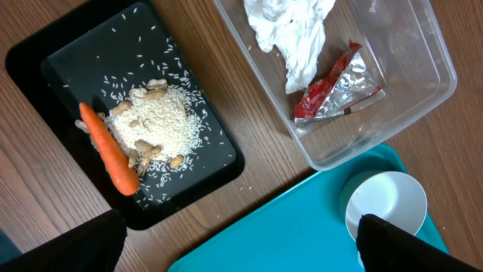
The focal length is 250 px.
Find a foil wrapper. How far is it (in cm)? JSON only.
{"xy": [343, 94], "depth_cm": 31.3}
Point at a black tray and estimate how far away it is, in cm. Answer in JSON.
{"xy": [86, 48], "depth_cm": 31.5}
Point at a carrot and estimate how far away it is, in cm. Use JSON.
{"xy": [123, 174], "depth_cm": 32.4}
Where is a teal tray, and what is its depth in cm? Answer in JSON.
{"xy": [290, 237], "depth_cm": 39.0}
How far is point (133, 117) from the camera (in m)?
0.329
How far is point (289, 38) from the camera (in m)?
0.311
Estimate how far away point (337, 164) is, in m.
0.269
